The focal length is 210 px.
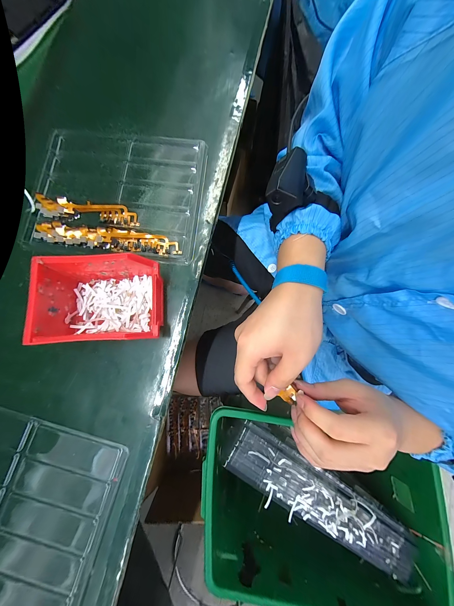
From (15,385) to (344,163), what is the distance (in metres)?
0.505

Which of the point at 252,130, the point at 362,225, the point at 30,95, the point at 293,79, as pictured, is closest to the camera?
the point at 362,225

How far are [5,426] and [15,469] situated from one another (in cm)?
5.8

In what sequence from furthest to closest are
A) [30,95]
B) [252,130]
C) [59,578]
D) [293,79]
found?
[252,130]
[293,79]
[30,95]
[59,578]

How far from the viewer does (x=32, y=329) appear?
244 millimetres

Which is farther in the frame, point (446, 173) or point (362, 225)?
point (362, 225)

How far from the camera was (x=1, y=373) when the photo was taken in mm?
304

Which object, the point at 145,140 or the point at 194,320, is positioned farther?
the point at 194,320

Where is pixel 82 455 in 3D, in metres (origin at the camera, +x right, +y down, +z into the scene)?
(-0.192, 0.203, 0.278)

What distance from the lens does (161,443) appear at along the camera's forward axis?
0.826 m

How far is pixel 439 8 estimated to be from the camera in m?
0.113

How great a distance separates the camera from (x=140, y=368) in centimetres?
30.5

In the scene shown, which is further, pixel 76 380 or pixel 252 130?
pixel 252 130

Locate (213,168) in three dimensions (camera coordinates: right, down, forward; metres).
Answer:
(-0.023, -0.235, 0.365)

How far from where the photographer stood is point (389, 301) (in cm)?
20.6

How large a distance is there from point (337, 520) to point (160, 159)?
0.759 meters

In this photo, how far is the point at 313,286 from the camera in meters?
0.196

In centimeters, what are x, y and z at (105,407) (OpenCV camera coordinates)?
(-17.0, 14.8, 29.5)

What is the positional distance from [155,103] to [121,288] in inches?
14.34

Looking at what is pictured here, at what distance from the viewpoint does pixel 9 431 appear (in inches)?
11.47

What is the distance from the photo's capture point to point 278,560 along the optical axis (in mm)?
430

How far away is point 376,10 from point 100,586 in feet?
2.102

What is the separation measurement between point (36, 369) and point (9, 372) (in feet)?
0.126
